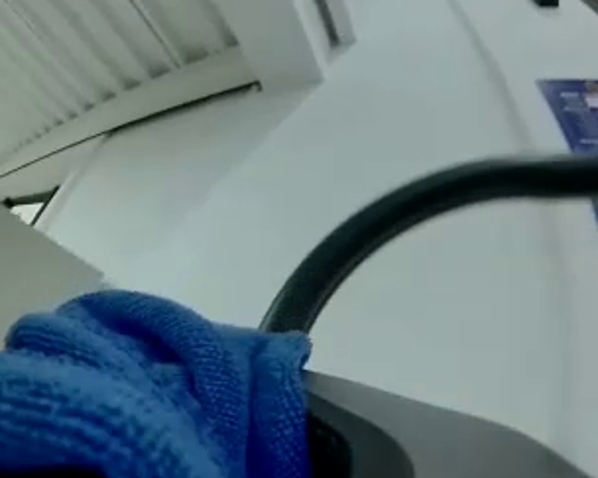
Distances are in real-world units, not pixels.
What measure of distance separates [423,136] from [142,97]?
4.415ft

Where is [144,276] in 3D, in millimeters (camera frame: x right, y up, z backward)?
(-413, -107, -728)

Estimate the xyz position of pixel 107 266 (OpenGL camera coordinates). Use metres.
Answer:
(-0.594, -0.094, -0.804)

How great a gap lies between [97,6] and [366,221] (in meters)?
1.630

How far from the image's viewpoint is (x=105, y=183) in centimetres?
112.1

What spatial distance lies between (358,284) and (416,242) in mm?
132

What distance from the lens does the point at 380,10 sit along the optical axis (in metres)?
1.116

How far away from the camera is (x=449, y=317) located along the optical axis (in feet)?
1.559

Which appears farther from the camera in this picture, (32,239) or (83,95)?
(83,95)

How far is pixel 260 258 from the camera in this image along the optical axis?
64.7 centimetres

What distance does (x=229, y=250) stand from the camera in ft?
2.254

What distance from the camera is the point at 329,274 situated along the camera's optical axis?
13.6 cm

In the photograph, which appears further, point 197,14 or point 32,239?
point 197,14

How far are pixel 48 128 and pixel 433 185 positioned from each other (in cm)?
274.8

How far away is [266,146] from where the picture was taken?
0.856m

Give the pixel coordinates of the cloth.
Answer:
(136, 439)

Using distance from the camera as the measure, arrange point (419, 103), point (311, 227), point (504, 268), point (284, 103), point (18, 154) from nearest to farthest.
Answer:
point (504, 268)
point (311, 227)
point (419, 103)
point (284, 103)
point (18, 154)

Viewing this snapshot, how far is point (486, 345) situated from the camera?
0.434 meters

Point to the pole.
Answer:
(534, 187)
